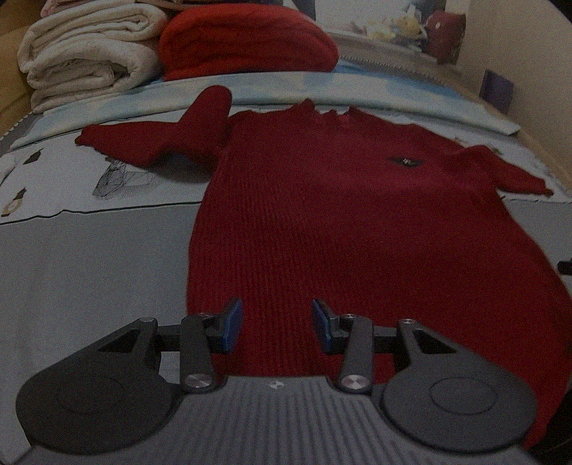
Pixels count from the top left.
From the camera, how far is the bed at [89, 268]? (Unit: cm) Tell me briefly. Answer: Its depth is about 23.6cm.
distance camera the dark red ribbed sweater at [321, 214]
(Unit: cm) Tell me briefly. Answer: Roughly 28.7cm.
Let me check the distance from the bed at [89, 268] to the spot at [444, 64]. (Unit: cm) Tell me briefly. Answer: Roughly 182.7cm.
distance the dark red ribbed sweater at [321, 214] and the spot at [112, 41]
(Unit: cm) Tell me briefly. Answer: ~84.0cm
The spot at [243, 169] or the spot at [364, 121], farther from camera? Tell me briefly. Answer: The spot at [364, 121], it's more distant.
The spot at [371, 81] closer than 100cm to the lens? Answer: yes
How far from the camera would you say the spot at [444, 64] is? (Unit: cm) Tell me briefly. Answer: Maybe 110.3cm.
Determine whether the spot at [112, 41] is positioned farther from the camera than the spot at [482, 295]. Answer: yes
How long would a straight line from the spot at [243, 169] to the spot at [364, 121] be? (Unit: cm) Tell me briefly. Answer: 30.7cm
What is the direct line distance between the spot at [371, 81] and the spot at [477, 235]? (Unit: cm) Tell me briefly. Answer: Estimated: 71.6cm.
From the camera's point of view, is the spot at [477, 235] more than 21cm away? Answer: yes
